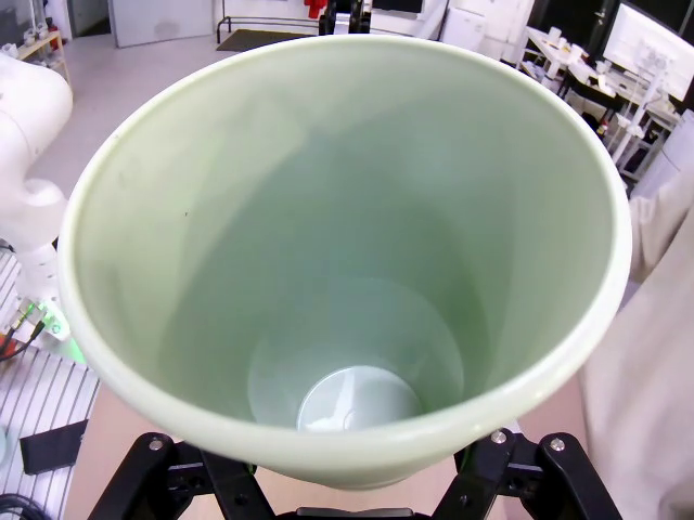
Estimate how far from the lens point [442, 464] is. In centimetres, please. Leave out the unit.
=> 37.0
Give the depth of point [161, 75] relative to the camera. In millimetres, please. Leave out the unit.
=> 2619
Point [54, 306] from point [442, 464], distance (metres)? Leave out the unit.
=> 0.587
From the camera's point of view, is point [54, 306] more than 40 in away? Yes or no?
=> No
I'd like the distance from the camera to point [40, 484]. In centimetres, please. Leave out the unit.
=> 38.9
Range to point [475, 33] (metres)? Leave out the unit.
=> 2.847
